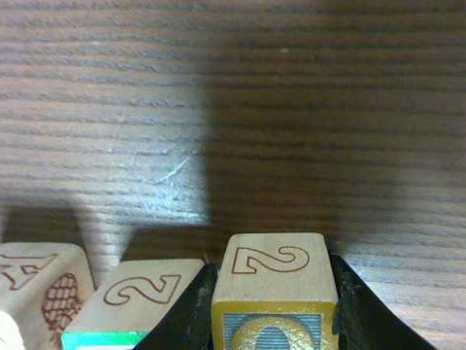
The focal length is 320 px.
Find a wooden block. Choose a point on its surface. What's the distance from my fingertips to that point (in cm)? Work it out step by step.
Where the fingertips would meet: pixel (264, 289), depth ≈ 9.5 cm
Wooden block: pixel (275, 293), depth ≈ 7.5 cm
Forward = object depth - fingertip depth = 7.5 - 9.5 = -2.0 cm
Right of the fingertips ≈ 0.3 cm
Down from the fingertips ≈ -0.6 cm
Total distance = √(forward² + right² + down²) = √((-2.0)² + 0.3² + (-0.6)²) = 2.1 cm
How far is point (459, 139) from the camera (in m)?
0.086
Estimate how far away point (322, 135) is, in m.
0.087
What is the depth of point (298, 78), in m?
0.083
